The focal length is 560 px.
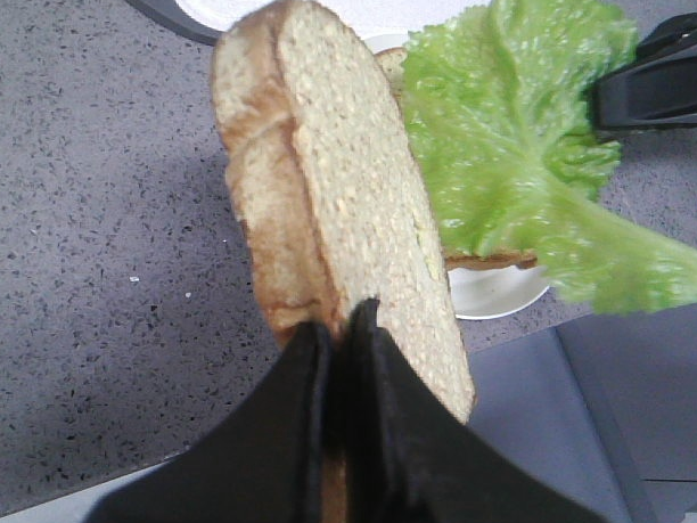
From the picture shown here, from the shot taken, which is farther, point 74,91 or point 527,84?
point 74,91

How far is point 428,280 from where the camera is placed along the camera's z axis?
6.66 inches

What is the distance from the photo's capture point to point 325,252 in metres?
0.116

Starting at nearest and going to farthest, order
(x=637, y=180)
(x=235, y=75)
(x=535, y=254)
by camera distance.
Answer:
(x=235, y=75) → (x=535, y=254) → (x=637, y=180)

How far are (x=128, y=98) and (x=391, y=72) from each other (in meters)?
0.138

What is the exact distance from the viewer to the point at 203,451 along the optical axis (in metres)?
0.071

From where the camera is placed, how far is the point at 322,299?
117 millimetres

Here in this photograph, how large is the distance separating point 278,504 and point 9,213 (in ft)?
0.758

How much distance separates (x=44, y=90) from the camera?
0.261 metres

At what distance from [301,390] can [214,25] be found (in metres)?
0.271

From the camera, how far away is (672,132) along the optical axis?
465 millimetres

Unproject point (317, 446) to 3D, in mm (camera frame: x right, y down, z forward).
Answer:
(-5, 27, 82)

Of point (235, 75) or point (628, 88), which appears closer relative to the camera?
point (235, 75)

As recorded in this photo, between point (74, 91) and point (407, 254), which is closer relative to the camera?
point (407, 254)

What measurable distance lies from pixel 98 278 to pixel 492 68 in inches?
7.74

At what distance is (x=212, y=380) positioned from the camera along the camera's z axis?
9.96 inches

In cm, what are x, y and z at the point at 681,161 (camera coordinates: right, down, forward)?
(27.2, -8.2, 45.7)

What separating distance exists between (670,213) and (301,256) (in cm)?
40.5

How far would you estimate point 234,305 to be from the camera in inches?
10.53

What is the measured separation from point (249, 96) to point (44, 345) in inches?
6.57

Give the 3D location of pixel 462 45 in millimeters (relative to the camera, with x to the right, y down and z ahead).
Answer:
(51, -97, 247)

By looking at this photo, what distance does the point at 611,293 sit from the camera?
0.763 feet

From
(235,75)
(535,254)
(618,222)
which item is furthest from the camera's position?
(535,254)
